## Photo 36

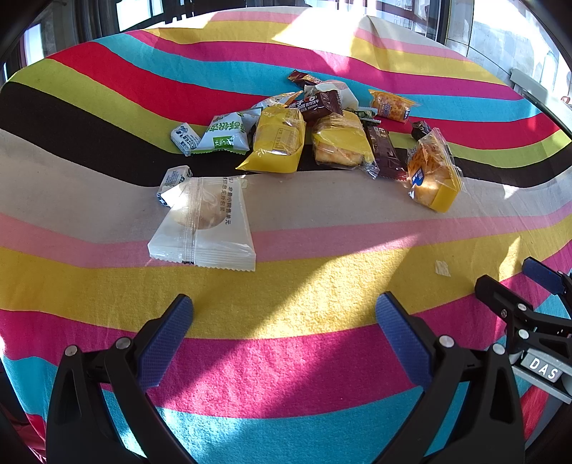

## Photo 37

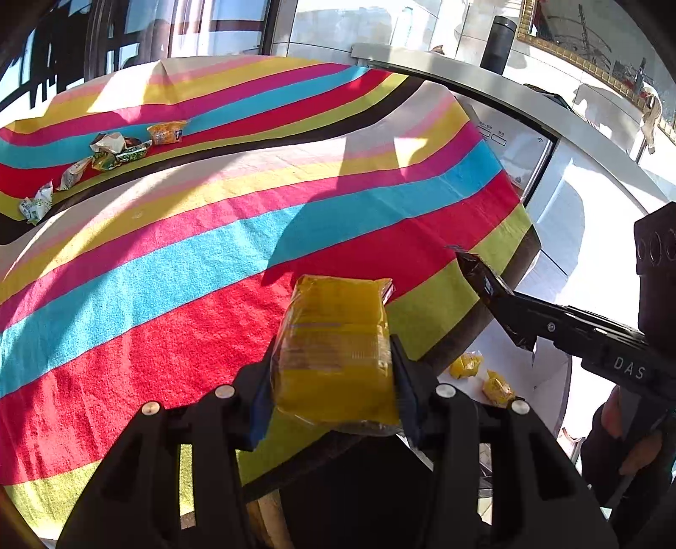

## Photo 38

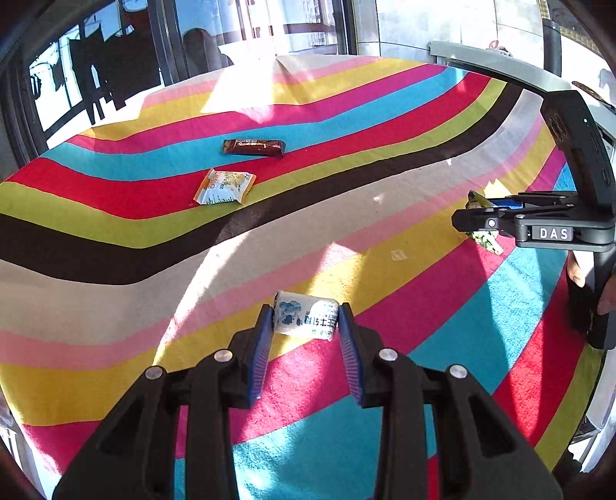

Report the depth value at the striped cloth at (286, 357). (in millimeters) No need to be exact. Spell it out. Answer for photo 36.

Ninety-eight millimetres

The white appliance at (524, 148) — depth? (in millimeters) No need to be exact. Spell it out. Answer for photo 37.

Three hundred fifty-five millimetres

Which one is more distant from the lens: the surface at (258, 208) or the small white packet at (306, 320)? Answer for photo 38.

The surface at (258, 208)

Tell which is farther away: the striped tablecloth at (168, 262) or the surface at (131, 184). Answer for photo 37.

The surface at (131, 184)

